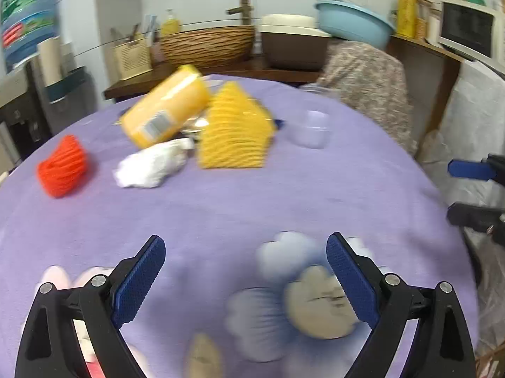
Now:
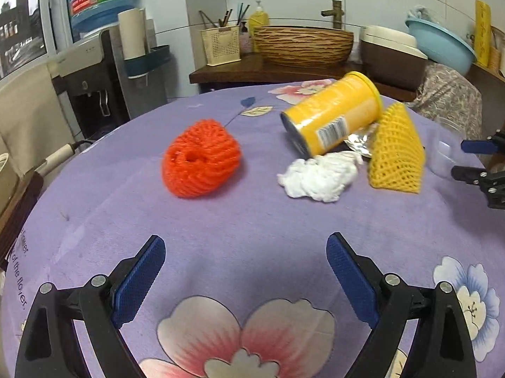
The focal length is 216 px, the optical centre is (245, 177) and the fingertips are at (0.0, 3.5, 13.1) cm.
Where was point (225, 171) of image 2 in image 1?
[70, 172]
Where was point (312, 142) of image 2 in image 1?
[138, 137]
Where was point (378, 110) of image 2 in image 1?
[204, 94]
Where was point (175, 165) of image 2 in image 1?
[41, 172]
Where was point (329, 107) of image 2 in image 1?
[155, 103]
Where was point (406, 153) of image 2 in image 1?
[240, 129]
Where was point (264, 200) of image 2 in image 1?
[105, 192]
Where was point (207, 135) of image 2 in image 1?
[63, 147]
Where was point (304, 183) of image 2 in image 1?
[128, 174]
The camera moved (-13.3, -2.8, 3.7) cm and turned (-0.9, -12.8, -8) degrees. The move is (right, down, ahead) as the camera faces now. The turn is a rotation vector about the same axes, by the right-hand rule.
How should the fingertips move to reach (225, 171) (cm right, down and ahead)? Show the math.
Match in image 1: (70, 172)
Lens distortion: too large to triangulate
Depth ≈ 18.7 cm
Right of the camera = (x − centre x) × depth ÷ focal length = (225 − 245) × 18.7 ÷ 216 = -1.7 cm
Down from the camera = (y − centre y) × depth ÷ focal length = (171 − 177) × 18.7 ÷ 216 = -0.5 cm
Offset = (right, down, depth) − fingertips = (-1.7, -0.5, 18.7) − (0.0, 3.5, 13.1) = (-1.7, -4.0, 5.6) cm
If I closed now, would that point be between the fingertips? no
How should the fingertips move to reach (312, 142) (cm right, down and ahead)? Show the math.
Match in image 1: (138, 137)
Lens distortion: too large to triangulate
Depth ≈ 21.2 cm
Right of the camera ≈ 6.8 cm
Down from the camera ≈ -3.6 cm
Offset = (right, down, depth) − fingertips = (6.8, -3.6, 21.2) − (0.0, 3.5, 13.1) = (6.8, -7.1, 8.1) cm
If I closed now, would that point be between the fingertips? no
